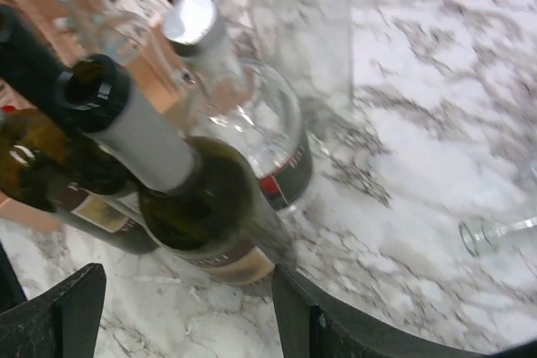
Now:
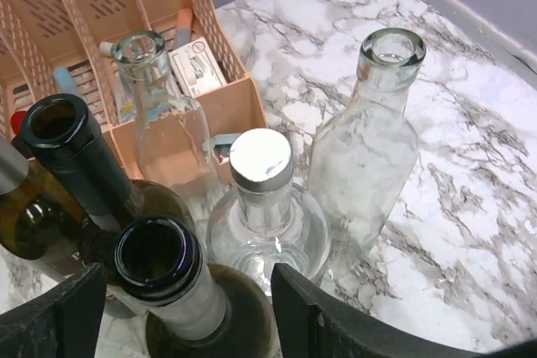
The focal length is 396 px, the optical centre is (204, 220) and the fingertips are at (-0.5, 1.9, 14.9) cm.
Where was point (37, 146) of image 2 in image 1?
out of view
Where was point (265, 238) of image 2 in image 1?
[232, 112]
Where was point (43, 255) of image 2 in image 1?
[46, 194]
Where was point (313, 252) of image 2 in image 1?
[291, 129]
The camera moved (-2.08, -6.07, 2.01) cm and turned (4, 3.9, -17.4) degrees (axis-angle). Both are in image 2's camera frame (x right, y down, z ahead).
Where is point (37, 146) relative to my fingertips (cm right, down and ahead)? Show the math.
In image 1: out of view, so can't triangulate
Estimated depth: about 15.1 cm
Right of the camera = (x - centre x) * depth / focal length = (37 - 204) * 15.1 / 396 = -6.4 cm
Down from the camera = (y - centre y) * depth / focal length = (146 - 220) * 15.1 / 396 = -2.8 cm
From the fingertips = (right, down, depth) - fingertips = (-6.4, -2.8, 15.1) - (-0.5, 1.9, 14.9) = (-5.9, -4.7, 0.2) cm
If I closed now, would that point be between the fingertips? no
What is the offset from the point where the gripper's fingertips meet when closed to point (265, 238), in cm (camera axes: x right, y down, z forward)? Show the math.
In image 1: (232, 112)
Lens distortion: small
Corrected for the turn = (232, 112) rotated by (-4, -3.9, 17.4) degrees = (231, 150)
Parallax in y = 150 - 238 = -88 px
Pixels from centre = 150 - 220 = -70 px
Depth = (focal length * move down - pixels from centre * move ahead) / parallax = (396 * (-6.07) - (-70) * 2.01) / (-88) = (-2403.72 - (-140.7)) / (-88) = -2263.02 / (-88) = 25.7 cm
Right of the camera = (x - centre x) * depth / focal length = (265 - 204) * 25.7 / 396 = 4.0 cm
Down from the camera = (y - centre y) * depth / focal length = (238 - 220) * 25.7 / 396 = 1.2 cm
From the fingertips = (right, down, depth) - fingertips = (4.0, 1.2, 25.7) - (-0.5, 1.9, 14.9) = (4.5, -0.7, 10.8) cm
If I closed now, would that point be between the fingertips? no
